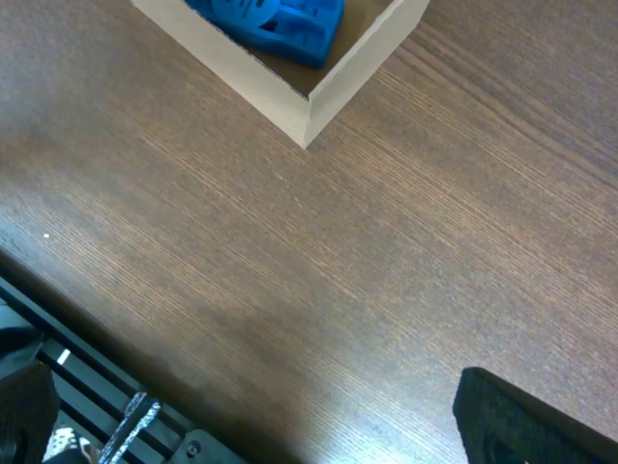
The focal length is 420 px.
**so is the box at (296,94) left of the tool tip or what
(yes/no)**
no

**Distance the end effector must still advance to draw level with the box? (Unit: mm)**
181

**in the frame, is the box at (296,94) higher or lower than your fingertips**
higher

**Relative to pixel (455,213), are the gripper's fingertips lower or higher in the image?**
lower

